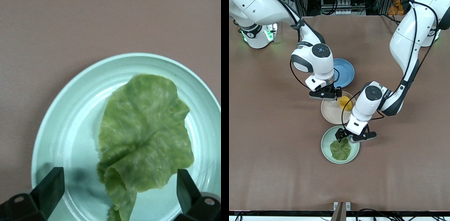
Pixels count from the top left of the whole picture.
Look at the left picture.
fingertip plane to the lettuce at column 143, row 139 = 29 mm
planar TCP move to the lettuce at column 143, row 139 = 21 mm to the right and 27 mm up
